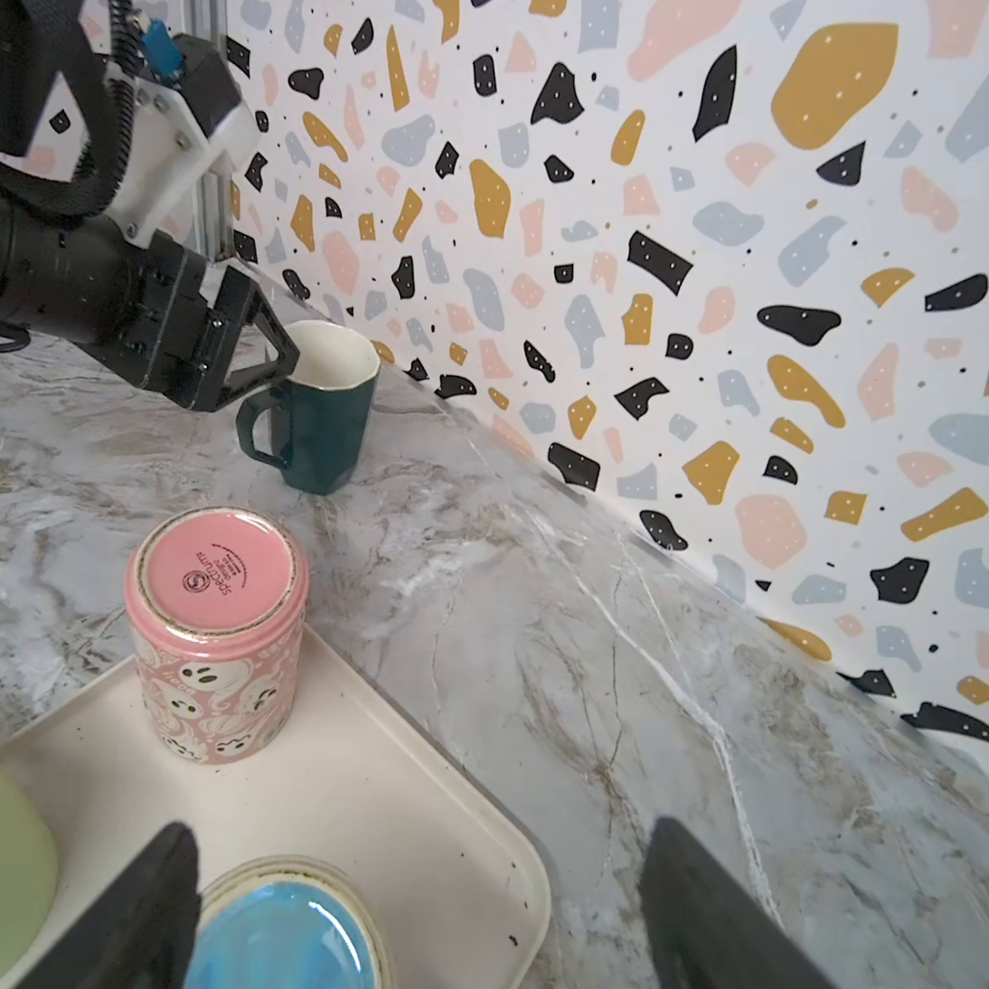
### To place a caption next to the teal handle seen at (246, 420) outside the gap between the teal handle and the gripper, should it sit to the left or right of the teal handle?
left

### Relative to the dark green mug, is steering to the left a move away from or toward it?
toward

### Would the dark green mug survive a crop that discards the right half of the image?
yes

